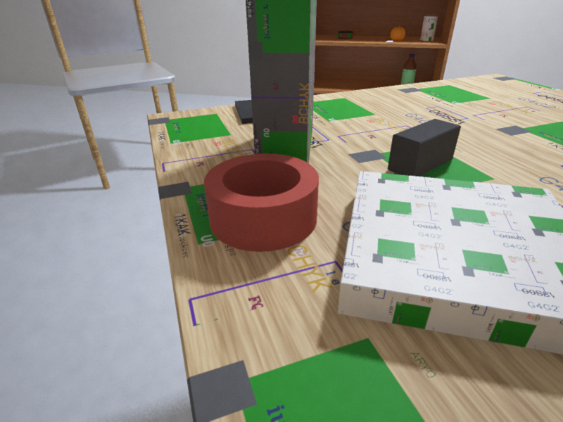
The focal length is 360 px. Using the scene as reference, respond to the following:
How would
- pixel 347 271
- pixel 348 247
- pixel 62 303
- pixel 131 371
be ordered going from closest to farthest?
1. pixel 347 271
2. pixel 348 247
3. pixel 131 371
4. pixel 62 303

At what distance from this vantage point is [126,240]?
1367mm

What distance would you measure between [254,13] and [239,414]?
1.083 ft

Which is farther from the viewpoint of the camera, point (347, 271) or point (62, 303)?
point (62, 303)

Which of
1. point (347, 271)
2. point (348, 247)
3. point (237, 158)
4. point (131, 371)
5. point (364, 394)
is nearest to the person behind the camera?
point (364, 394)

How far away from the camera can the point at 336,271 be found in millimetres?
308

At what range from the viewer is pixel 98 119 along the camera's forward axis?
256.3 cm

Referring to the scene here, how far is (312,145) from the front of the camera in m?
0.54

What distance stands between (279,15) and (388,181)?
7.58 inches

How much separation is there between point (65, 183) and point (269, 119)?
170.4 centimetres

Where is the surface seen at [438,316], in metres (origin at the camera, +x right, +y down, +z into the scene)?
(0.107, 0.071, 0.246)

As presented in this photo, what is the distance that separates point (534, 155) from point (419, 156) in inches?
7.79

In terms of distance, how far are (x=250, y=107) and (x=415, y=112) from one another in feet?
0.99

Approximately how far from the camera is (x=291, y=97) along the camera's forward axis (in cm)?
37.9

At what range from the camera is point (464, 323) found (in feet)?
0.80

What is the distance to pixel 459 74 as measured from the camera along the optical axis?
249.3 centimetres

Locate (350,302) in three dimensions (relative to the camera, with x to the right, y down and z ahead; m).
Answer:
(0.050, 0.066, 0.260)

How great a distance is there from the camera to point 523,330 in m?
0.23

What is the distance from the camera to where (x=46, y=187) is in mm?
1726

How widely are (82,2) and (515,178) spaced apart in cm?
191.7

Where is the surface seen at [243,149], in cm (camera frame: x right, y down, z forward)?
(-5.5, -9.0, 53.1)

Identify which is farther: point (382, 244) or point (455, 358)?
point (382, 244)
